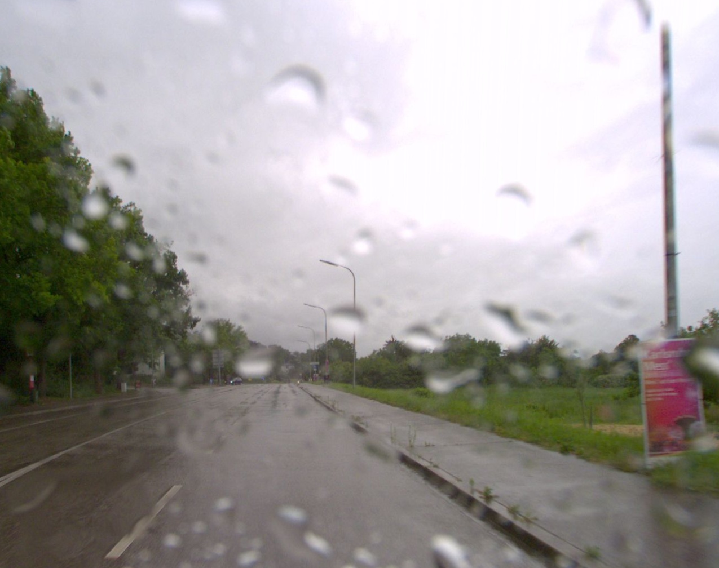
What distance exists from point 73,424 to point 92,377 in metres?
33.0

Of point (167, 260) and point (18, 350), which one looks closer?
point (18, 350)

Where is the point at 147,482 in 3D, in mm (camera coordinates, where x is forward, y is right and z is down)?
(6963, -2986, 2699)

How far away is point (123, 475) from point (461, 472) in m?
4.90

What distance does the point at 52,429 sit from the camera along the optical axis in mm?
14007

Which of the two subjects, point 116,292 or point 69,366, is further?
point 69,366

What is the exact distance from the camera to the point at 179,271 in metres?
54.8

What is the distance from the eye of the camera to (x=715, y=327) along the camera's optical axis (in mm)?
20189

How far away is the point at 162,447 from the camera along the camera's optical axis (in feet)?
34.1

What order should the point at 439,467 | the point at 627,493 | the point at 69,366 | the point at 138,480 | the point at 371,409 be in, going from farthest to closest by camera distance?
the point at 69,366, the point at 371,409, the point at 439,467, the point at 138,480, the point at 627,493

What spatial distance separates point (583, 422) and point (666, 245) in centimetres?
404

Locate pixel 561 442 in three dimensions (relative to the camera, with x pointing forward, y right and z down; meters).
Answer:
(9.37, 3.22, 2.61)

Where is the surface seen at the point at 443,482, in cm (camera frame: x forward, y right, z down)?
(731, 107, 263)

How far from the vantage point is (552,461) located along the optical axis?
26.8 feet

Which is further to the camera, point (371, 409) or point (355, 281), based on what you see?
point (355, 281)

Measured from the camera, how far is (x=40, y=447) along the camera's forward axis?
10.8 m

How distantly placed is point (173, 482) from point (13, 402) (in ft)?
86.9

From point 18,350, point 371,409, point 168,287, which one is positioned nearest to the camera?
point 371,409

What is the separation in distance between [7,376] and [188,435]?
28.2 metres

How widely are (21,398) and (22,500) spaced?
27101 mm

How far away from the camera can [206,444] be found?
1090 cm

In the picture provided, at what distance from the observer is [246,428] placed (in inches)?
553

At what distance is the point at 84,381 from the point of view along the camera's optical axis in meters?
42.0
